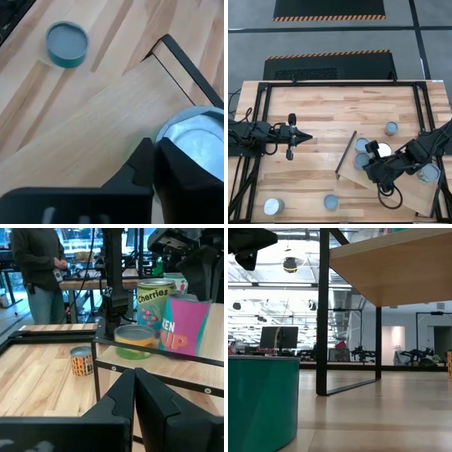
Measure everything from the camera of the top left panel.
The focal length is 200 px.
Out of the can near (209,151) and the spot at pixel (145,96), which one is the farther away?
the spot at pixel (145,96)
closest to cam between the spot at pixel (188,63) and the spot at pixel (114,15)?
the spot at pixel (188,63)
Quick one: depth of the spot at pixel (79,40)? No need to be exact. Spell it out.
thirty-three centimetres
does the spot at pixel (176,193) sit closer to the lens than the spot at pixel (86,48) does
yes
